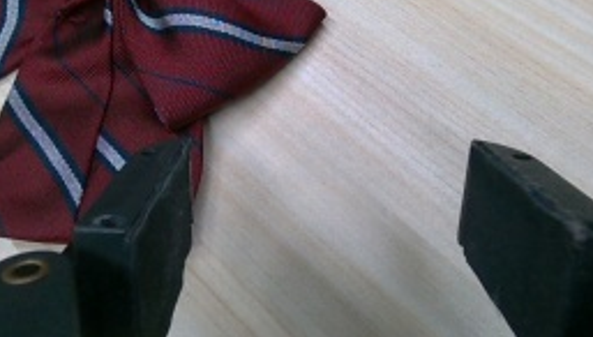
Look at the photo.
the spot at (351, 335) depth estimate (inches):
4.8
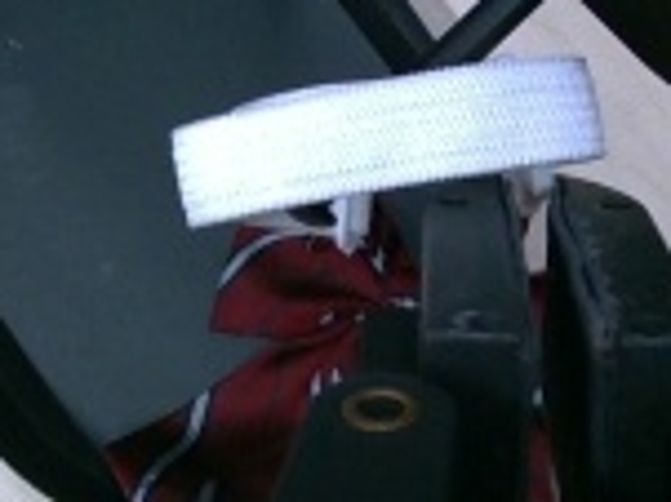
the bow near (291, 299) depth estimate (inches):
10.4
